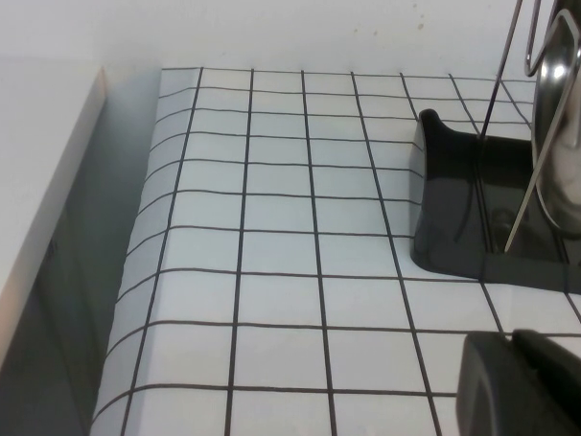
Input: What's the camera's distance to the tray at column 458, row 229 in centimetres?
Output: 42.4 cm
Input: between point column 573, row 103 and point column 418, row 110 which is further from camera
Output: Point column 418, row 110
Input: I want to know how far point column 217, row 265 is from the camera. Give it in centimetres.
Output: 36.6 cm
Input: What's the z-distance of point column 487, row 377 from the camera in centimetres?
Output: 9.2 cm
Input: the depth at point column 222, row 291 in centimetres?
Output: 34.9 cm
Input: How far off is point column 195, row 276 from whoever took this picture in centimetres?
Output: 35.8 cm
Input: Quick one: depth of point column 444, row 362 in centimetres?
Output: 31.9 cm
